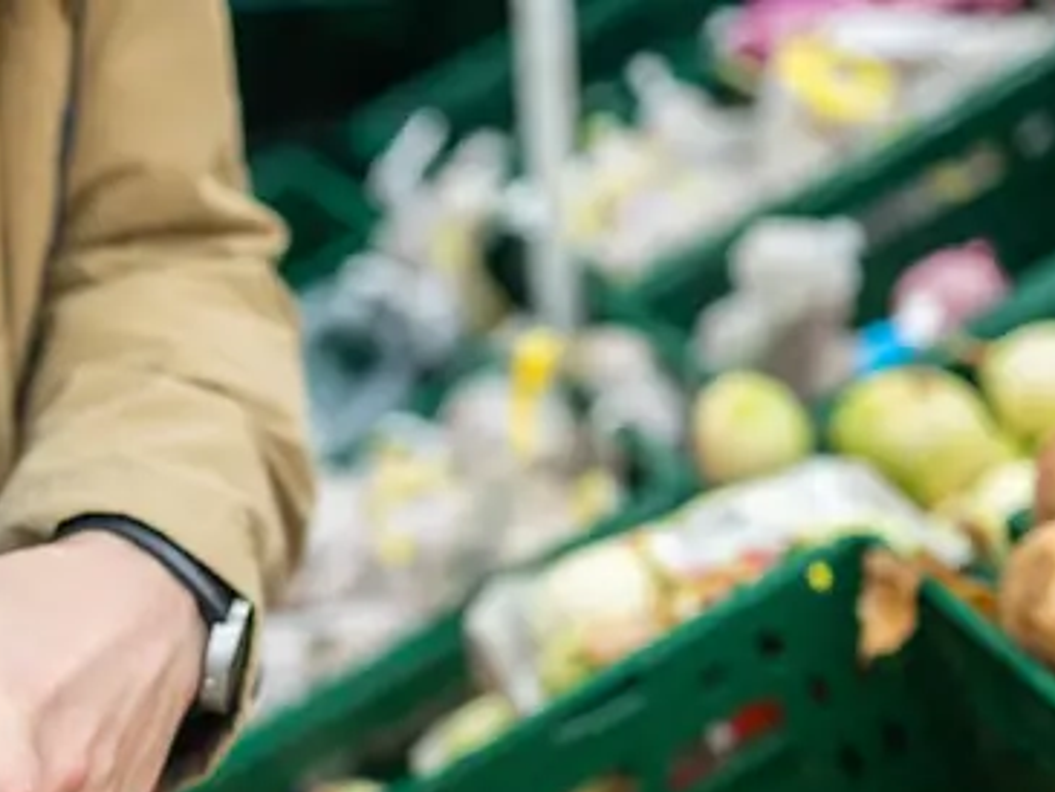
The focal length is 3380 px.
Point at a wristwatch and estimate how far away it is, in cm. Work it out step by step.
Location: (215, 614)
Opposite edges: (134, 518), (241, 712)
Apparent size = sqrt((241 - 134)^2 + (712 - 518)^2) = 222 px
Real size ≈ 6.3 cm
Distance from the camera = focal length * real size / apparent size = 3380 * 6.3 / 222 = 95.9 cm
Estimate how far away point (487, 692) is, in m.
1.412
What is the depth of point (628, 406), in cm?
158.5
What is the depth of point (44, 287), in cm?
102.0
